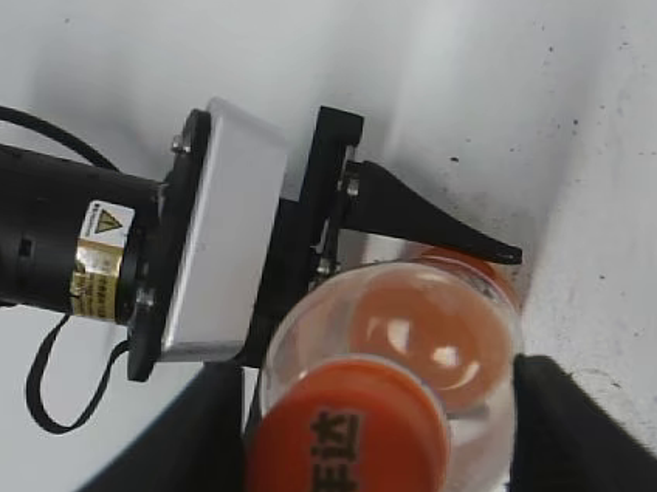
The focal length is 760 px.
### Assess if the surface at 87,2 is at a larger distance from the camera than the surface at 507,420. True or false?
true

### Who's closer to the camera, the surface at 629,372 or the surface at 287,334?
the surface at 287,334

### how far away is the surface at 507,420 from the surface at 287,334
5.5 centimetres

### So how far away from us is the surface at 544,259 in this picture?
33.1 centimetres

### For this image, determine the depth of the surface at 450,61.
33.8 centimetres

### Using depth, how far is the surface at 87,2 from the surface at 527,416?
34.1 centimetres

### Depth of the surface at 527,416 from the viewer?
10.3 centimetres

